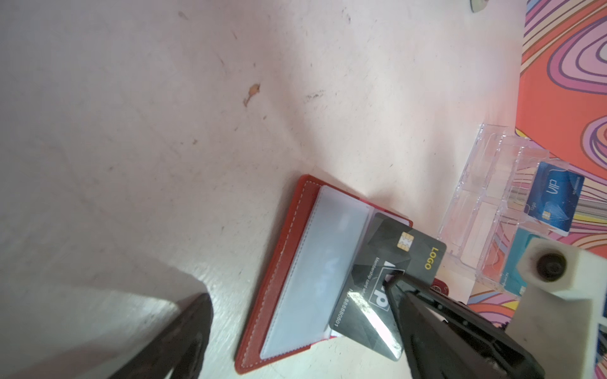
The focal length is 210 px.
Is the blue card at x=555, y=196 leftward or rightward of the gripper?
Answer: right
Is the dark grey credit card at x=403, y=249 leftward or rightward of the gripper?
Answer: right
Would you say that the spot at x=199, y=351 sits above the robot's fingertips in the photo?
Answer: No.
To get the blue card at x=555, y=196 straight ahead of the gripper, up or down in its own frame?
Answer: down
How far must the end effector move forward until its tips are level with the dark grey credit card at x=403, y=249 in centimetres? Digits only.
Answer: 5.3
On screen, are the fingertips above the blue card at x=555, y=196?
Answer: No.
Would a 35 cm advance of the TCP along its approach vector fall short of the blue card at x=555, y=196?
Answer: No.
